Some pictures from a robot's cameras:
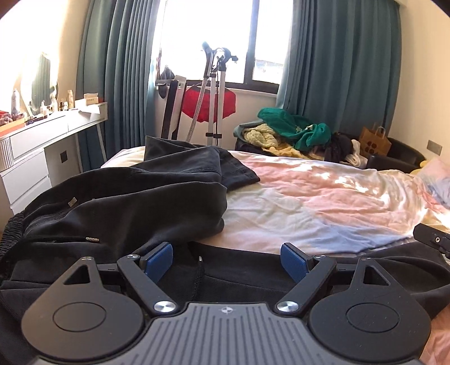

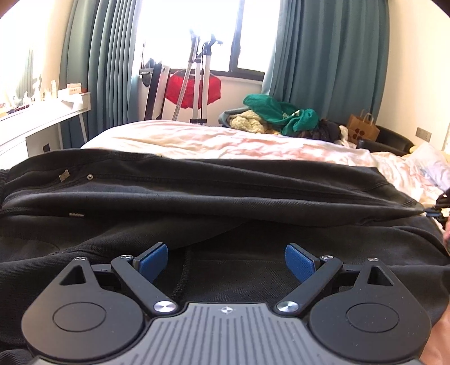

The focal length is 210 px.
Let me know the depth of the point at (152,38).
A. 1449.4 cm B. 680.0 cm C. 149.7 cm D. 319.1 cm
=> C
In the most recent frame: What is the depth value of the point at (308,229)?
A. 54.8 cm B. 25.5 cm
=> B
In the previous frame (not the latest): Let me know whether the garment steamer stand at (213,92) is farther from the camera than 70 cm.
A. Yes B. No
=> A
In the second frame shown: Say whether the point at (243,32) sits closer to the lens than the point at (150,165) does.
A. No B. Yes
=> A
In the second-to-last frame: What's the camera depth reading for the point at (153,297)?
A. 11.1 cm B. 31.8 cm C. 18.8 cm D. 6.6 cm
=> D
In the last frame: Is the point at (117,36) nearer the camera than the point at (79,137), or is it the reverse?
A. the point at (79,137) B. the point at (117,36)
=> B
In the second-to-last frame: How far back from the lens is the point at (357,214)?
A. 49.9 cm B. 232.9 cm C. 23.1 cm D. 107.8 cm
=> A
